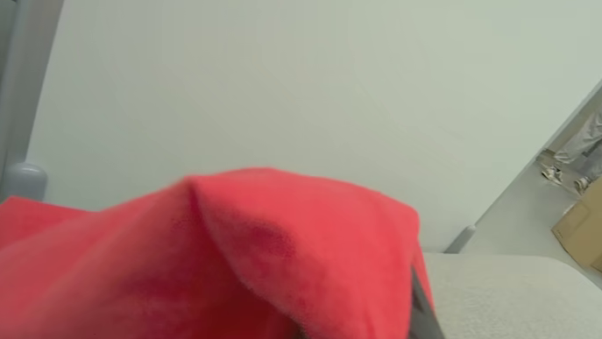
How far away does the surface at (160, 180) sit from the point where this was shot? Reply in plain English. Answer: About 25.3 inches.
Which is further off, the surface at (596, 220) or the surface at (284, 157)? Reply in plain English. Answer: The farther one is the surface at (596, 220).
Tell me if the surface at (557, 57) is farther away than the surface at (559, 185). Write 1 for yes and 0 for no. Answer: 0
How far is the surface at (570, 42) from where the picture was taken? Reply in plain English. Answer: It's 30.7 inches away.
Between the surface at (550, 109) and the surface at (557, 57), what's the distance? Reply in plain English. Answer: It's about 5.1 inches.
Checking: how far is the surface at (550, 109) from my camera right now? Reply in plain English. Answer: Around 34.7 inches.
